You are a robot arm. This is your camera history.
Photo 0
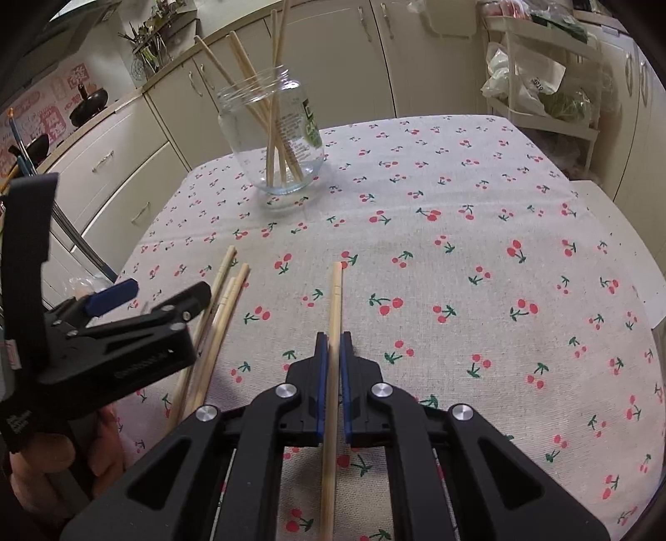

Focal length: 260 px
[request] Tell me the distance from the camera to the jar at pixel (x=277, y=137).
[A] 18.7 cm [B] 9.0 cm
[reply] A
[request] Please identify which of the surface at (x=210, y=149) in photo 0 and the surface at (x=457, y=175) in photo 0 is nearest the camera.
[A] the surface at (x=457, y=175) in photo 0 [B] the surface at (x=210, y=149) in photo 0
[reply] A
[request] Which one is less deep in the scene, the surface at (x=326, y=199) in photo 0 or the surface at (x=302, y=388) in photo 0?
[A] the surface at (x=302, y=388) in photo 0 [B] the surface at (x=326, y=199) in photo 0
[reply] A
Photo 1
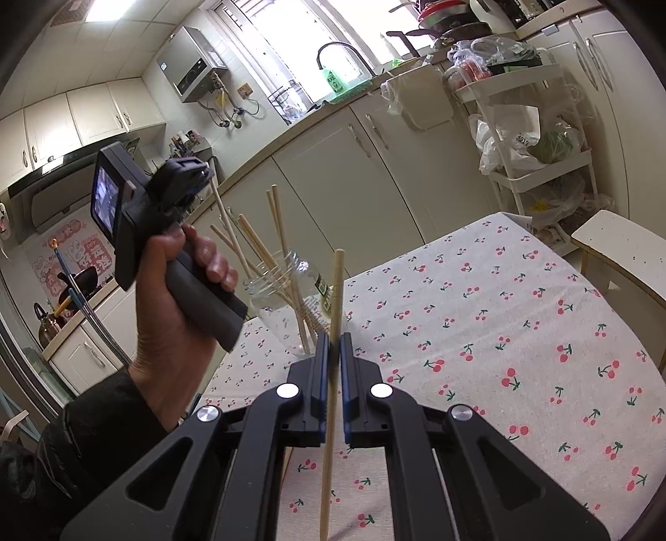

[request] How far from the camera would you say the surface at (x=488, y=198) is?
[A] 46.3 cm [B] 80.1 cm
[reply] B
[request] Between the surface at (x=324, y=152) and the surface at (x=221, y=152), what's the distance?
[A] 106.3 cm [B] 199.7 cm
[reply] A
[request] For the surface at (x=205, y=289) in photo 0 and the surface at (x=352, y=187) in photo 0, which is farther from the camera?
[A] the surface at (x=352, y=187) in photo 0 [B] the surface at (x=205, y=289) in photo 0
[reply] A
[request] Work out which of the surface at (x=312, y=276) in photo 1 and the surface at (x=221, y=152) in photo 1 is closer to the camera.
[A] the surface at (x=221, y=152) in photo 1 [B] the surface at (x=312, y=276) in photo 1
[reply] B
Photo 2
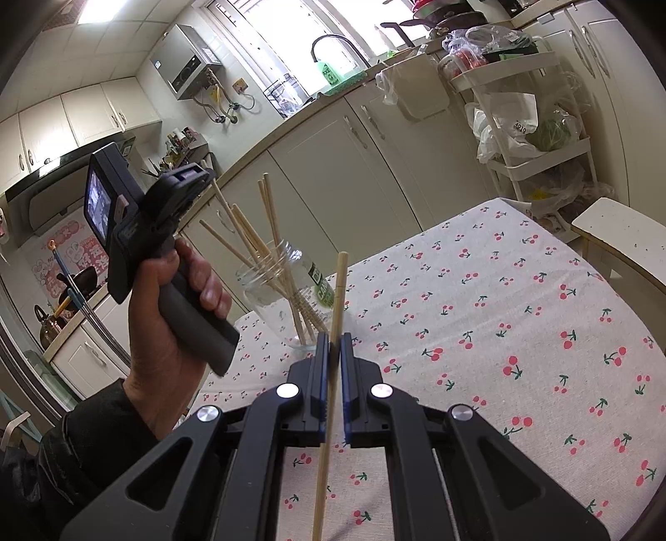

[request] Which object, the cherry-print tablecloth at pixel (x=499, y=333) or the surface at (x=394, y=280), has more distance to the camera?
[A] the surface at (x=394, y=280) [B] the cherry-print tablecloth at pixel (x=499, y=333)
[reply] A
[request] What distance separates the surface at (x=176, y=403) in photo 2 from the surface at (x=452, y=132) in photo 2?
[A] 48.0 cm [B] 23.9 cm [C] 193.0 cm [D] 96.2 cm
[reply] D
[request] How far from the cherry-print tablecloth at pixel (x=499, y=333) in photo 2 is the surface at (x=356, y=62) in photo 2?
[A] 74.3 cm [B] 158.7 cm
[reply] B
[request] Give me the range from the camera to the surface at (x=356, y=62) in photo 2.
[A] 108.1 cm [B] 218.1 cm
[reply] A
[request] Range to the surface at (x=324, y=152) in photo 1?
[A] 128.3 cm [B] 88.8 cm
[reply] B
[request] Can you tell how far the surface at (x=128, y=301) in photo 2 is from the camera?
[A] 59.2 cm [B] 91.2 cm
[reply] B
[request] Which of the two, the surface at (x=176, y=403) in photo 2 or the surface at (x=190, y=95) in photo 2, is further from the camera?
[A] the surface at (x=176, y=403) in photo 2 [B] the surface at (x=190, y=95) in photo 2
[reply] B
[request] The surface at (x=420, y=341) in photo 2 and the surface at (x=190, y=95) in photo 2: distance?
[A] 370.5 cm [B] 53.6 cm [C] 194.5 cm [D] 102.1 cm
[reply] C
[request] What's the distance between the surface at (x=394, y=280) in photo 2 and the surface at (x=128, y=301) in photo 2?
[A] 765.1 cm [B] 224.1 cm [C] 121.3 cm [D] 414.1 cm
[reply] C
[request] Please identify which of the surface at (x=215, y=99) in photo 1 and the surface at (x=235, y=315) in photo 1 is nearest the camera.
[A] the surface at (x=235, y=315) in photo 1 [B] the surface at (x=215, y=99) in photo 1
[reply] A
